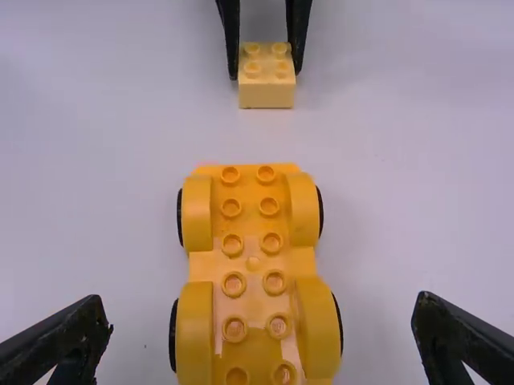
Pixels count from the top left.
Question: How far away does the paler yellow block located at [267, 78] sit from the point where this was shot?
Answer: I'd say 175 mm.

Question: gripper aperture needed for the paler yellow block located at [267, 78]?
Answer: Probably around 32 mm.

